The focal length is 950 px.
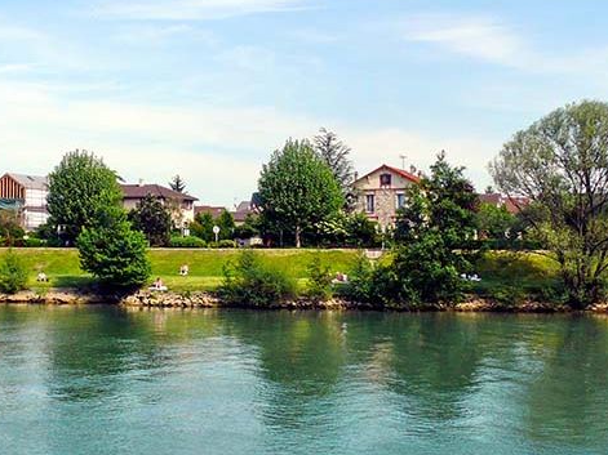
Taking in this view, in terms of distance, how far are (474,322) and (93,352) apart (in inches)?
1384

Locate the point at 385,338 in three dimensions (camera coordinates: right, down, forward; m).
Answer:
(5.84, 8.11, 69.72)

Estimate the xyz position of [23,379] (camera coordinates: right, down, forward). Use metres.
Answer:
(-14.73, 8.03, 48.77)

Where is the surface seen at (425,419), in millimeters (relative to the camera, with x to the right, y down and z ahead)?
(5110, 8197, 40841)

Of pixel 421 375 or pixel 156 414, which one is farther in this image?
pixel 421 375

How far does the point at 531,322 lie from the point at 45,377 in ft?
149

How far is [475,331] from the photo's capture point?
7440 cm

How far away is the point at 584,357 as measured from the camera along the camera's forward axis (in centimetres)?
6076

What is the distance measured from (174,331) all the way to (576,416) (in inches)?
1439

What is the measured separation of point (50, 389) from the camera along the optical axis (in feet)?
151

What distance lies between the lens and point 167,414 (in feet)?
133

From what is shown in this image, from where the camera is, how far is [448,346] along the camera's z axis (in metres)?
65.9

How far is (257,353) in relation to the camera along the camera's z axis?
198 ft

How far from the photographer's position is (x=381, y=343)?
66599 millimetres

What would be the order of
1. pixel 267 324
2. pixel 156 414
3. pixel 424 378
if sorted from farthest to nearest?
pixel 267 324 → pixel 424 378 → pixel 156 414

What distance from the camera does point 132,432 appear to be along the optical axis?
3703 centimetres

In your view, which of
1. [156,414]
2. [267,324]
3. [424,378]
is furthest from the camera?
[267,324]

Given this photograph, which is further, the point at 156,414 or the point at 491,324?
the point at 491,324

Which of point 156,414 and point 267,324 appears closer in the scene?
point 156,414

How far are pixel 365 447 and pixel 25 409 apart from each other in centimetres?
1585

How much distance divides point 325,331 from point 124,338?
15790 mm

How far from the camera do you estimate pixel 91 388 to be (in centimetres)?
4659

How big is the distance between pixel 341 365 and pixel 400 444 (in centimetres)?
1976
